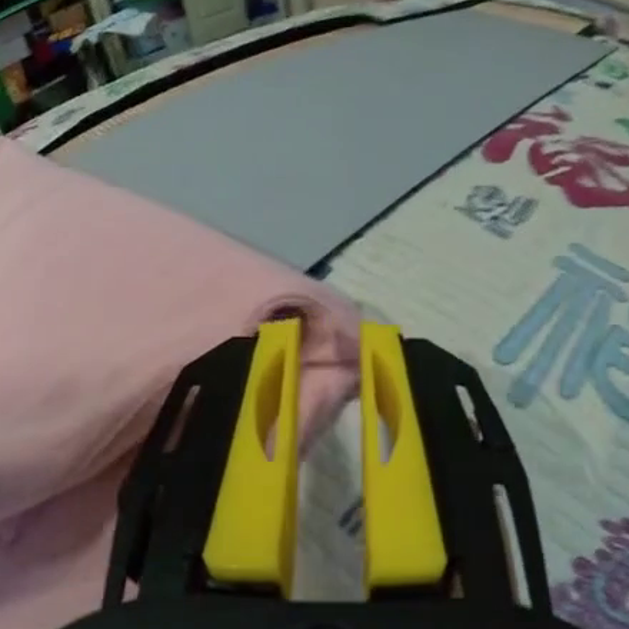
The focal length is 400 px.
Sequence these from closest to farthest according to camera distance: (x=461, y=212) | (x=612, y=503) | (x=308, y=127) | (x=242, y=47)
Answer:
1. (x=612, y=503)
2. (x=461, y=212)
3. (x=308, y=127)
4. (x=242, y=47)

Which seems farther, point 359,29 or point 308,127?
point 359,29

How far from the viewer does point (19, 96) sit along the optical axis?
7.496 feet

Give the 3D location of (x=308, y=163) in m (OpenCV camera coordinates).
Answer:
(-0.008, -0.176, 0.450)

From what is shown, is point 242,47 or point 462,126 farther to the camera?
point 242,47

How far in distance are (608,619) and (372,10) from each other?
151.4 cm

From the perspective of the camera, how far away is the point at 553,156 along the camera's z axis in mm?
420

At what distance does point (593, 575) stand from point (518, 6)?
6.049 ft

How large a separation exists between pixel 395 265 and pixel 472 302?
0.072 m

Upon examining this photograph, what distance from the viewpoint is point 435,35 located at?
2.774ft

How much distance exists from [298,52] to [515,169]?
63.6cm

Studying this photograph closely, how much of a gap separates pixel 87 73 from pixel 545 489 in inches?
119.91

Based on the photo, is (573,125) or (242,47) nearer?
(573,125)

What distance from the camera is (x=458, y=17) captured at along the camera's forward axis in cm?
101.9

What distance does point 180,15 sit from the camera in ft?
8.099

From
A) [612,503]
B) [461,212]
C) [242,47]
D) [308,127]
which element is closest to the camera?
[612,503]

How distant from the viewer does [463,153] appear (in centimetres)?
44.0

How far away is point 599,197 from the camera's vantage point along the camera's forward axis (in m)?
0.364

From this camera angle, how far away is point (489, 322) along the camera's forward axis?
279 mm

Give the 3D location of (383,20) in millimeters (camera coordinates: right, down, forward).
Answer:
(196, -871, 1000)

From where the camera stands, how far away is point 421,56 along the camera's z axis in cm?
71.5

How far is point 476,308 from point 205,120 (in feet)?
1.684

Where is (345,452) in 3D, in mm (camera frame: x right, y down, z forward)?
(18, 82, 231)
